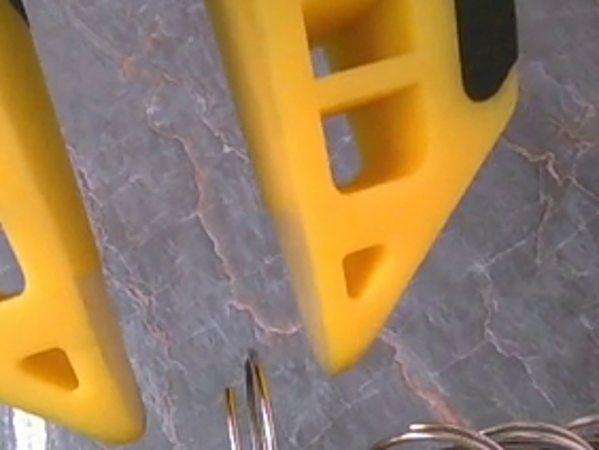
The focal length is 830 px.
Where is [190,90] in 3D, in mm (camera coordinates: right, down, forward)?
(-46, -57, 347)

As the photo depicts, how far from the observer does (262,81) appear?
0.087m

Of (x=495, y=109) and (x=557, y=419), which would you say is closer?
(x=495, y=109)

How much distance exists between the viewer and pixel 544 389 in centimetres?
27.0

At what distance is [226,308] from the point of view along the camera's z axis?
0.295m

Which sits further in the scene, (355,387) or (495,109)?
(355,387)

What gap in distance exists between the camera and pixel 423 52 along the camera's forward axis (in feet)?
0.277

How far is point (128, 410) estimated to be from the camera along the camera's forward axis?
0.091 meters

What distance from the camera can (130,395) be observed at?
0.309ft

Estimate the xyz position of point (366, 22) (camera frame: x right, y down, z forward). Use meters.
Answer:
(0.007, -0.022, 0.092)

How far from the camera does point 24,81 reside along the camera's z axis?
0.096 m

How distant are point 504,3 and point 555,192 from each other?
233 millimetres

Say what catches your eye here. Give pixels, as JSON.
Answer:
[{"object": "thin steel split ring", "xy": [260, 431]}]

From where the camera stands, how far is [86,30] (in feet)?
1.216

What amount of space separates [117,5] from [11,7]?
0.280m

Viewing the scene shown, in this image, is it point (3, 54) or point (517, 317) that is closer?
point (3, 54)
